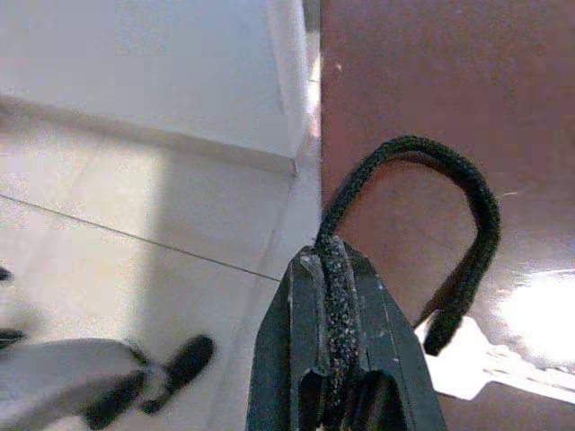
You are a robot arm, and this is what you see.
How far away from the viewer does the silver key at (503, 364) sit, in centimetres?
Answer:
10.5
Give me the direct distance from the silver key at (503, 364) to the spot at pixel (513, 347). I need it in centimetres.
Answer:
0.9
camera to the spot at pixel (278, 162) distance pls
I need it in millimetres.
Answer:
822
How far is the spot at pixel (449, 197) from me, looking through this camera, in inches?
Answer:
4.5
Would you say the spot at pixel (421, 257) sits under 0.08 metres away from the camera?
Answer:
No.
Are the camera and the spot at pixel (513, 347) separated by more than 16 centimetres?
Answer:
No.
